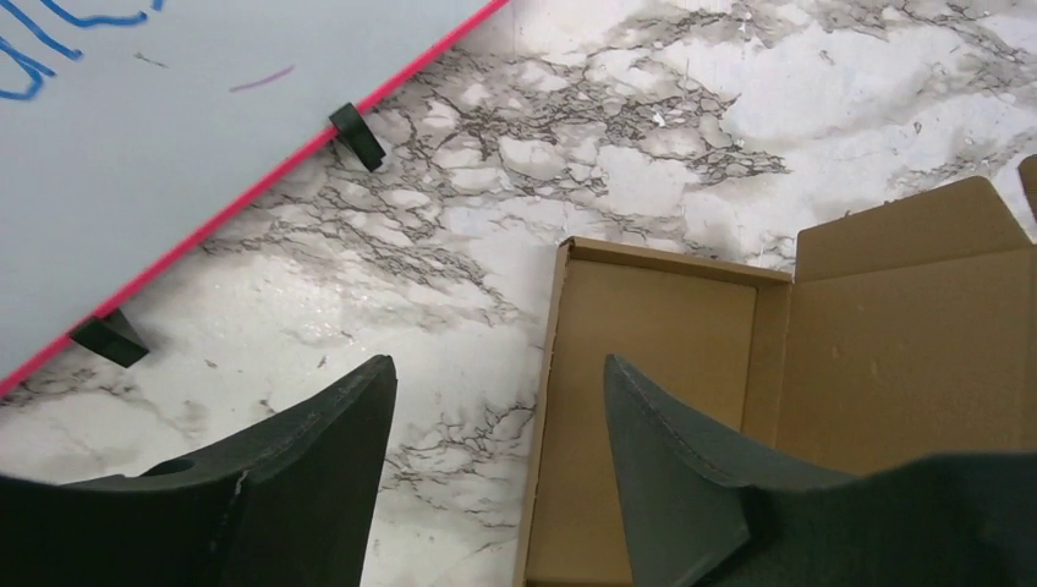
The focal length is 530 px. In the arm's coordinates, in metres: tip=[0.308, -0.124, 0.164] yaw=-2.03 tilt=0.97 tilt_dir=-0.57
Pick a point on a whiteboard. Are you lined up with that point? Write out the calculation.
Whiteboard: at (166, 94)
Spot straight below the gripper: (464, 357)
Gap right in the picture ≈ -0.126 m
Gap up in the picture ≈ 0.108 m
Picture right, in the arm's axes = (cos(yaw), sin(yaw)) = (cos(-2.03), sin(-2.03)) = (-0.443, -0.896)
Picture up, in the arm's axes = (-sin(yaw), cos(yaw)) = (0.896, -0.443)
Move = gap right · picture right + gap up · picture up = -0.126 · (-0.443, -0.896) + 0.108 · (0.896, -0.443) = (0.153, 0.065) m
New position = tip + move = (0.308, -0.124) + (0.153, 0.065) = (0.461, -0.059) m
Distance to move = √(0.153² + 0.065²) = 0.166 m
Lined up (within 0.02 m)? 0.166 ≥ 0.02, so no
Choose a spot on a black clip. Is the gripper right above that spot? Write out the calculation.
Black clip: at (355, 135)
Spot straight below the gripper: (464, 357)
Gap right in the picture ≈ -0.057 m
Gap up in the picture ≈ 0.110 m
Picture right, in the arm's axes = (cos(yaw), sin(yaw)) = (cos(-2.03), sin(-2.03)) = (-0.443, -0.896)
Picture up, in the arm's axes = (-sin(yaw), cos(yaw)) = (0.896, -0.443)
Move = gap right · picture right + gap up · picture up = -0.057 · (-0.443, -0.896) + 0.110 · (0.896, -0.443) = (0.124, 0.002) m
New position = tip + move = (0.308, -0.124) + (0.124, 0.002) = (0.432, -0.122) m
Distance to move = √(0.124² + 0.002²) = 0.124 m
Lined up (within 0.02 m)? 0.124 ≥ 0.02, so no
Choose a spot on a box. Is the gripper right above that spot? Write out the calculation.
Box: at (862, 361)
Spot straight below the gripper: (464, 357)
Gap right in the picture ≈ 0.172 m
Gap up in the picture ≈ -0.001 m
Picture right, in the arm's axes = (cos(yaw), sin(yaw)) = (cos(-2.03), sin(-2.03)) = (-0.443, -0.896)
Picture up, in the arm's axes = (-sin(yaw), cos(yaw)) = (0.896, -0.443)
Move = gap right · picture right + gap up · picture up = 0.172 · (-0.443, -0.896) + (-0.001) · (0.896, -0.443) = (-0.077, -0.154) m
New position = tip + move = (0.308, -0.124) + (-0.077, -0.154) = (0.231, -0.278) m
Distance to move = √((-0.077)² + (-0.154)²) = 0.172 m
Lined up (within 0.02 m)? 0.172 ≥ 0.02, so no
